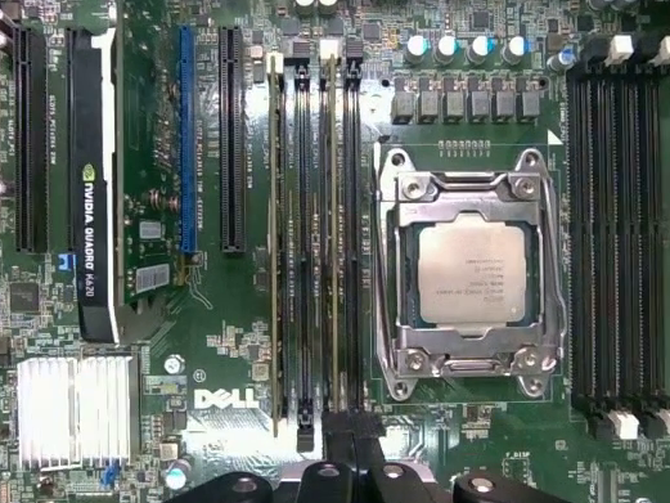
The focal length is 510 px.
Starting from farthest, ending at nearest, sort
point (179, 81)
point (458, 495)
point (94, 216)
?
point (179, 81) > point (94, 216) > point (458, 495)

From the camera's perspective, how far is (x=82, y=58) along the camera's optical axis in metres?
0.14

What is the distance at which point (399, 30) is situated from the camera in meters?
0.21

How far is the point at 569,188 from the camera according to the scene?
215 millimetres

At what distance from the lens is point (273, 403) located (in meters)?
0.20

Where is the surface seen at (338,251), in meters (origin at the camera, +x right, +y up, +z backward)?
(0.001, 0.000, -0.209)

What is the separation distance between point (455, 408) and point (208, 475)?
10.6 centimetres

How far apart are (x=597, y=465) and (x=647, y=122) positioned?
0.473 ft

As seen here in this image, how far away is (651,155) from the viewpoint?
213mm

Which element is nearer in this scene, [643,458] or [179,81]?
[179,81]

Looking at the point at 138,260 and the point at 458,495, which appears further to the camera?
the point at 138,260

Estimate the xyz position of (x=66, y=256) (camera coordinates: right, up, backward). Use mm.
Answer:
(-103, -2, -190)

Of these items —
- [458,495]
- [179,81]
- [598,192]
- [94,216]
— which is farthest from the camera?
[598,192]

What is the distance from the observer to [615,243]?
214 mm

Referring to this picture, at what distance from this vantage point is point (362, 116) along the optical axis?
0.690ft

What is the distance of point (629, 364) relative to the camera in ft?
0.70

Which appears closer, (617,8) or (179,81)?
(179,81)

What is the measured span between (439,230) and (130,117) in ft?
0.40

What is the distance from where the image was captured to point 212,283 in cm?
20.8

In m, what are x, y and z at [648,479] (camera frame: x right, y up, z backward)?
(0.132, -0.096, -0.218)

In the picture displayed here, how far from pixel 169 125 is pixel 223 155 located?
2.9cm

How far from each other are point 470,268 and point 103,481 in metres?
0.17

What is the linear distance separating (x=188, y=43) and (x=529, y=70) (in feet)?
0.46
